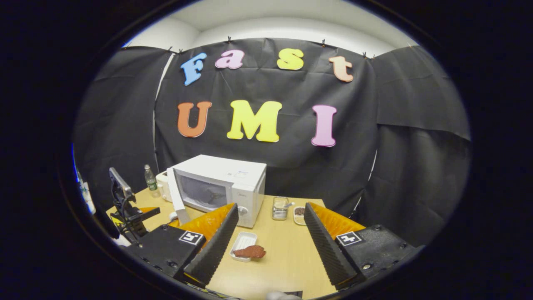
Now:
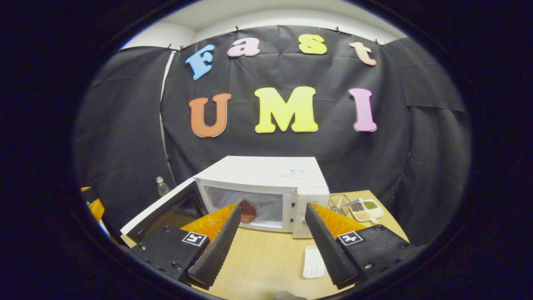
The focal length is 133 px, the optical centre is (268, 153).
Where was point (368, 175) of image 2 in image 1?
[324, 186]
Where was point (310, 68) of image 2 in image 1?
[282, 83]
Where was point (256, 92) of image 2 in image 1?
[232, 103]
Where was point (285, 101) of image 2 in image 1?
[254, 113]
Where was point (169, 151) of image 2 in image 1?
[157, 145]
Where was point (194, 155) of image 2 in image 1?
[177, 150]
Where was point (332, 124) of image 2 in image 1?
[292, 137]
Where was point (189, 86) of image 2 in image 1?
[180, 90]
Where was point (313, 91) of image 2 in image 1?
[280, 106]
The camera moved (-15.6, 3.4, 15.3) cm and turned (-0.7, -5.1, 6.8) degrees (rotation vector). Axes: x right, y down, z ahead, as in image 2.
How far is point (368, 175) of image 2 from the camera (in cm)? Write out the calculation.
Match in image 1: (324, 186)
Lens distortion: too large to triangulate
Estimated depth: about 68.0 cm
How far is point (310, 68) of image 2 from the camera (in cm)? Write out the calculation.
Match in image 1: (282, 83)
Lens distortion: too large to triangulate
Estimated depth: about 62.6 cm
